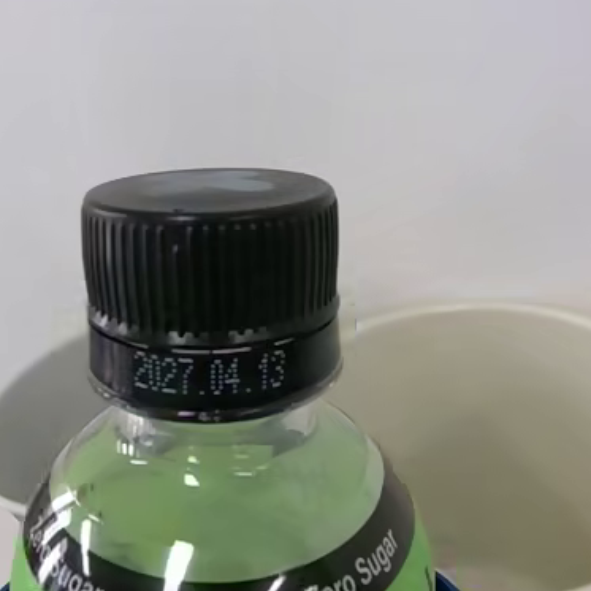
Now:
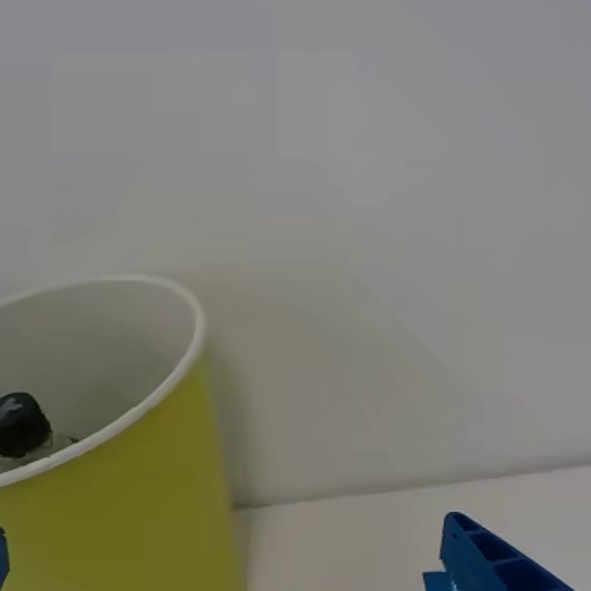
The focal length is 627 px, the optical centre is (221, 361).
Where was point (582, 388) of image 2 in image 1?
out of view
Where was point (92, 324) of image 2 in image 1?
[504, 352]
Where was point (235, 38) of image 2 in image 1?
out of view
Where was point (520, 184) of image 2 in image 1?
out of view
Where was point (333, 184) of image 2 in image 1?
out of view
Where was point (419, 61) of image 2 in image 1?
out of view
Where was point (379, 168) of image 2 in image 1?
out of view
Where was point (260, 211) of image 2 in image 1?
out of view
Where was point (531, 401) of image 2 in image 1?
out of view
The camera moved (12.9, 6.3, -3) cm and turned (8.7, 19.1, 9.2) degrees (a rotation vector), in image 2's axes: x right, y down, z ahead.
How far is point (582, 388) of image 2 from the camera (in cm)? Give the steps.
Match in image 1: out of view, so can't triangulate
Depth ≈ 45.2 cm
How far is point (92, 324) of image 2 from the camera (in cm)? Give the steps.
Match in image 1: (504, 352)
Lens distortion: small
With the camera's turn undone = (504, 352) rotated by (-8.7, -19.1, -9.2) degrees = (282, 419)
Disparity in x = 282 - 92 = 190 px
Pixels from centre = 282 - 221 = 61 px
Depth = (focal length × move right - pixels from centre × move ahead) / disparity = (627 × 12.9 - 61 × (-3)) / 190 = (8088.3 - (-183)) / 190 = 8271.3 / 190 = 43.5 cm
